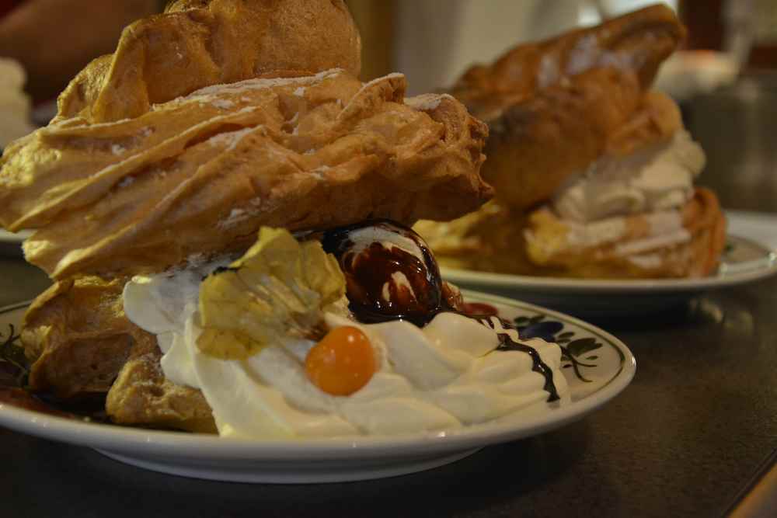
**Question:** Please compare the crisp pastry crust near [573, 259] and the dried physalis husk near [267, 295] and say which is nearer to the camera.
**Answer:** the dried physalis husk

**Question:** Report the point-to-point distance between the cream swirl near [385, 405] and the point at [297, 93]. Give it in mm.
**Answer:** around 88 mm

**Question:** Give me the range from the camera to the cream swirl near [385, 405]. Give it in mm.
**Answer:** around 337 mm

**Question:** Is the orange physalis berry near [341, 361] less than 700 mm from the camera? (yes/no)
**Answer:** yes

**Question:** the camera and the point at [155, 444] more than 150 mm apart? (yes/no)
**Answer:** yes

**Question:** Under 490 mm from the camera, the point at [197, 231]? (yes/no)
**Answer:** yes

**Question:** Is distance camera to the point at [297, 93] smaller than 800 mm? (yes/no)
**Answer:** yes

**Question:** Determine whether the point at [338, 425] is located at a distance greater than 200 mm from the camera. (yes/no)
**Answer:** yes

